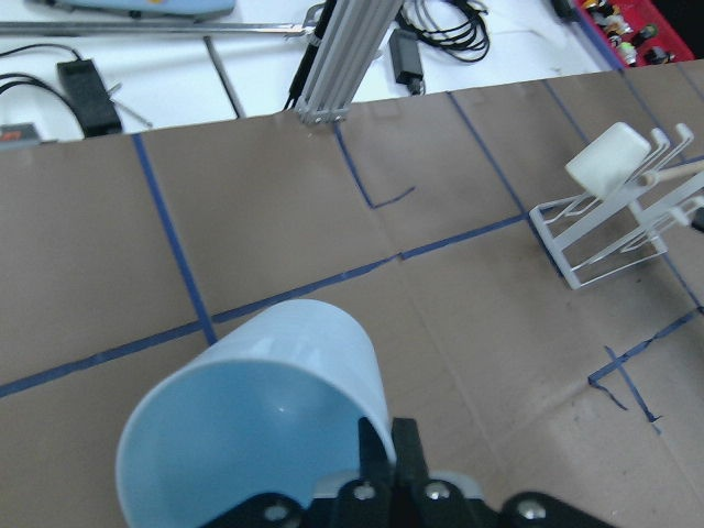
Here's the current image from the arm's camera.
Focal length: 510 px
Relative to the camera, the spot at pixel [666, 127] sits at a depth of 888 mm.
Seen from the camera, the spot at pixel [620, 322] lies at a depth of 679 mm.
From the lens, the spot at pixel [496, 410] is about 565 mm away.
